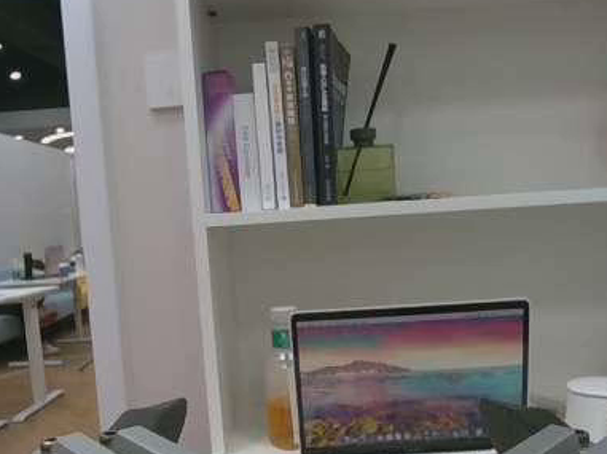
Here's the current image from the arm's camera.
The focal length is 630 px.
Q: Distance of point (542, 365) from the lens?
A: 110.6 cm
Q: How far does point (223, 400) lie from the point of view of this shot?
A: 90.7 cm
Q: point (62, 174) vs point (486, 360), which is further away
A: point (62, 174)
